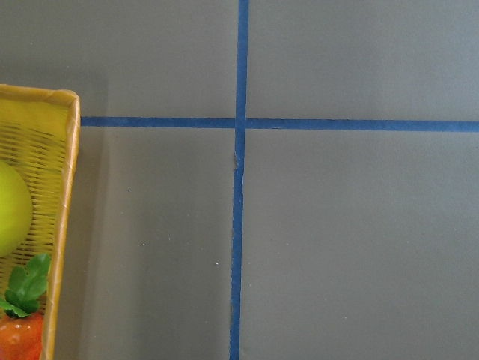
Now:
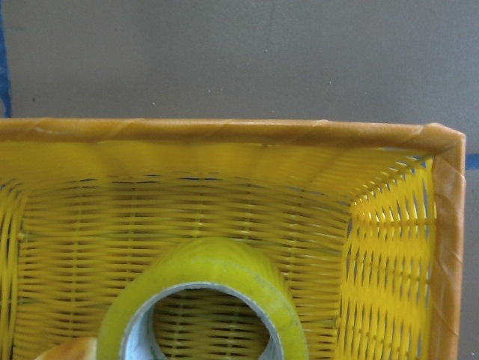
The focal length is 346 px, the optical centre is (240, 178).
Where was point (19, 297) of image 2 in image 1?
out of view
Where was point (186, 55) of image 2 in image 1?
out of view
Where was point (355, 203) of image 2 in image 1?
[69, 142]
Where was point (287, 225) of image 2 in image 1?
[33, 153]
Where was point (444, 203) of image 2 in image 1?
[67, 134]
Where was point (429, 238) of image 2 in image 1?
[65, 155]
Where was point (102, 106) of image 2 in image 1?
out of view
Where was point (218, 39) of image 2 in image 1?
[5, 35]
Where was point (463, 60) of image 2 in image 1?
[151, 56]
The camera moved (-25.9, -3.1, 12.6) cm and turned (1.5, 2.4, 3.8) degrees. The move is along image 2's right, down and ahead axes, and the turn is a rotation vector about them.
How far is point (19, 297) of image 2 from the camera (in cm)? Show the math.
In image 1: out of view, so can't triangulate
Estimated depth ~ 22.7 cm
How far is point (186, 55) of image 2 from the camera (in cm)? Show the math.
In image 1: out of view, so can't triangulate
Estimated depth ~ 23.3 cm
